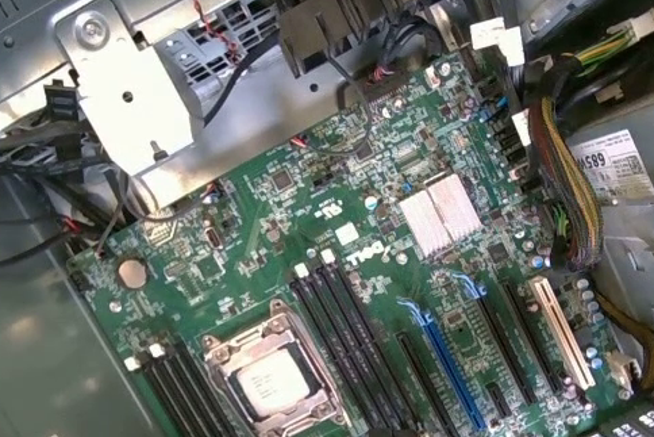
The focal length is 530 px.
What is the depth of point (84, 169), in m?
0.370
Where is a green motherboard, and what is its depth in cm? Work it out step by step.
Position in the image: (339, 296)
Opposite edges: (168, 435), (547, 224)
Size in the image = sqrt((547 - 168)**2 + (435 - 224)**2) = 434 px
Actual size ~ 30.9 cm
Distance = focal length * actual size / size in the image = 530 * 30.9 / 434 = 37.7 cm
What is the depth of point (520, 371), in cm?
37.9
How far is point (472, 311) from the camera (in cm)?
37.6
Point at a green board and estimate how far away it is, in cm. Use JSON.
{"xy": [297, 206], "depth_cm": 36.6}
